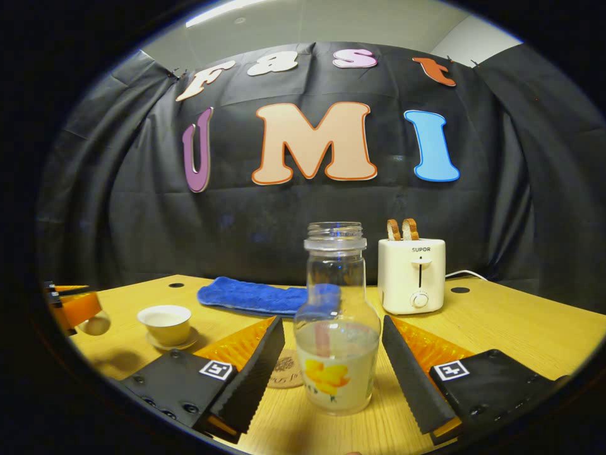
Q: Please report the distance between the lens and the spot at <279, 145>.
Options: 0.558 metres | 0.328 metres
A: 0.558 metres
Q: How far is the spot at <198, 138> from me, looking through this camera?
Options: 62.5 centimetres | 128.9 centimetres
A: 62.5 centimetres
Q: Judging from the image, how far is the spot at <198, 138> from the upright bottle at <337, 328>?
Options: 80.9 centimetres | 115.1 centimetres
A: 80.9 centimetres
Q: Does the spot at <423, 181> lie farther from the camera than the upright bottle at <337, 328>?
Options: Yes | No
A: Yes
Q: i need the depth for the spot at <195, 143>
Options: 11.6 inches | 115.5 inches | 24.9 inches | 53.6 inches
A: 24.9 inches
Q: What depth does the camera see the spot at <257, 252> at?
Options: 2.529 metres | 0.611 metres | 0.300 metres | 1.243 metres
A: 0.611 metres
